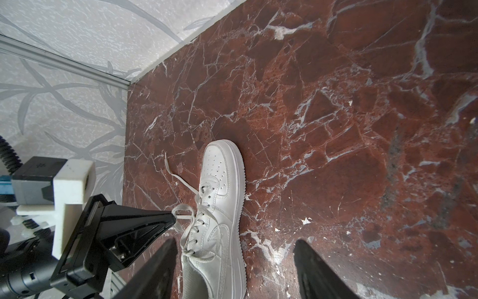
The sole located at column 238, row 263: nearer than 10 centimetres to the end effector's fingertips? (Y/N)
N.
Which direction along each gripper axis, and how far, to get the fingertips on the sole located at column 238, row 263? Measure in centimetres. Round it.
The fingertips will meet the sole located at column 238, row 263 after a gripper-frame move of 1 centimetre right, 21 centimetres down and 12 centimetres forward.
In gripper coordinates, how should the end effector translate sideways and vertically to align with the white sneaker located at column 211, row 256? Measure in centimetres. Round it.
The gripper should go 3 centimetres left and 16 centimetres down.
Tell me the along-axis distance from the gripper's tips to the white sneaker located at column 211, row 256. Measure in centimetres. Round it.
10 centimetres.
